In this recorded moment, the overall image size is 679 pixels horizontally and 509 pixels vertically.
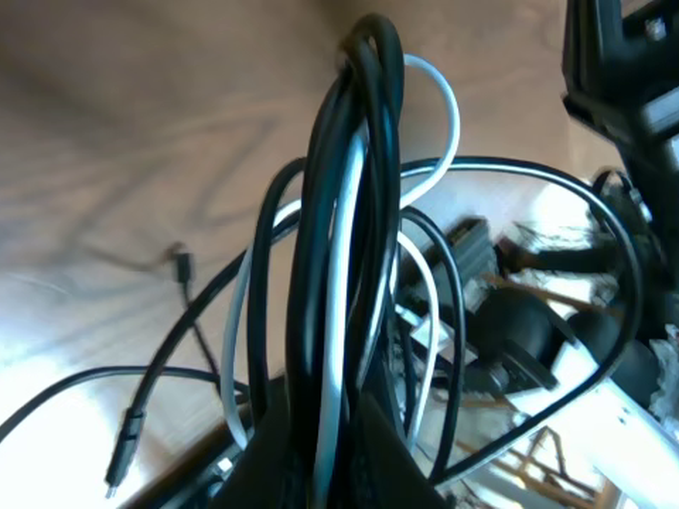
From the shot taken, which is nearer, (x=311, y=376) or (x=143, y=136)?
(x=311, y=376)

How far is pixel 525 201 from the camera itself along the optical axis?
71.2 centimetres

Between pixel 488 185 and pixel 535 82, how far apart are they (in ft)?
0.648

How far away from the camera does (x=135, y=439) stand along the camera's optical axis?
0.301 m

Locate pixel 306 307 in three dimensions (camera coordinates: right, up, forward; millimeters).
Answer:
(-5, -8, 74)

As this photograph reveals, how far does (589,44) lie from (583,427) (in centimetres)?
28.2

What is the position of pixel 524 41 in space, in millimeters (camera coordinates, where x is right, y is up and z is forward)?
(256, 296, 644)

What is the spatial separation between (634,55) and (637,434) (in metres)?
0.281

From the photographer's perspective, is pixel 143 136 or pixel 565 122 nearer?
pixel 143 136

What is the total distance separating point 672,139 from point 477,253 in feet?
1.338

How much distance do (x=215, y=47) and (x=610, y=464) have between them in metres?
0.416

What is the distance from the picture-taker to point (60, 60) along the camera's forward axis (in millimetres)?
249

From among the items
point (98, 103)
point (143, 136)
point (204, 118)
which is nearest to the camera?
point (98, 103)

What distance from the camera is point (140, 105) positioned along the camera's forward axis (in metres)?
0.284

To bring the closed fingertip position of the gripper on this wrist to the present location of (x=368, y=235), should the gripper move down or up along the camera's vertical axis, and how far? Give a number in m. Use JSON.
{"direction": "up", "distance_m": 0.037}

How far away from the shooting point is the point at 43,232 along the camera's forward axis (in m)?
0.254

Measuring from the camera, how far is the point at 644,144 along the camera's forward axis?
0.599ft

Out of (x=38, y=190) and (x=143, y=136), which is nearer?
(x=38, y=190)

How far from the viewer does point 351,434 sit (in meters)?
0.081

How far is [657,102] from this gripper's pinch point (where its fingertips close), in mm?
171

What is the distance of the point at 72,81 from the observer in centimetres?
25.5

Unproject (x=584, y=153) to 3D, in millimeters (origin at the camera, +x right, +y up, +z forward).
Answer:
(428, 177, 812)

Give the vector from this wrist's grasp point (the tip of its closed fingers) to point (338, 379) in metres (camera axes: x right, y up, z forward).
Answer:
(0.004, 0.014, -0.022)

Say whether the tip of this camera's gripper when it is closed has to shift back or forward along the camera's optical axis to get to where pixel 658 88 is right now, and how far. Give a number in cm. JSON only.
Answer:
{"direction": "forward", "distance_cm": 8.3}

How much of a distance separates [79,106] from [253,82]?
126 millimetres

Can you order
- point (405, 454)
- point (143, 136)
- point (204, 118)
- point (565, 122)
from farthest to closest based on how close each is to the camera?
point (565, 122) → point (204, 118) → point (143, 136) → point (405, 454)

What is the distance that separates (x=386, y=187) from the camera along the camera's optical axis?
0.078 m
